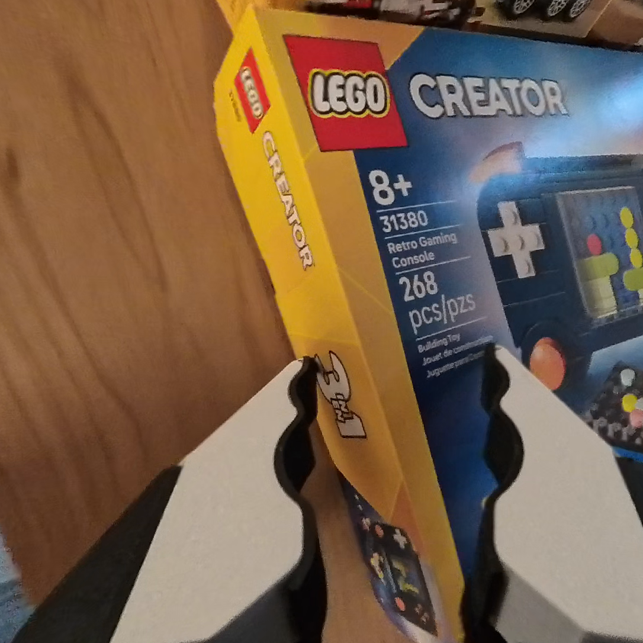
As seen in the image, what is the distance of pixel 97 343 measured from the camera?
0.150 meters

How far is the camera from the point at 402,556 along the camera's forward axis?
0.451 feet

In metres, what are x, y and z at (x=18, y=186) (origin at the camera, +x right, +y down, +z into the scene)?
(-0.078, -0.033, 0.152)

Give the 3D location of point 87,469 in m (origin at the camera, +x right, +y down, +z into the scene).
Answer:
(-0.063, 0.043, 0.141)

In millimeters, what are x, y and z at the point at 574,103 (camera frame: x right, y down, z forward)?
(100, -82, 187)

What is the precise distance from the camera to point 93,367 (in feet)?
0.486

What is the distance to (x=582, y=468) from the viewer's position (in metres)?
0.079

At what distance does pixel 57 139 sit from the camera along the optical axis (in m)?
0.159

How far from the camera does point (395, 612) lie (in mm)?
152

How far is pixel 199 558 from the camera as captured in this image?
0.238 feet

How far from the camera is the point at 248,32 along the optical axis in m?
0.143

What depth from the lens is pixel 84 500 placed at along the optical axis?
13.9 centimetres
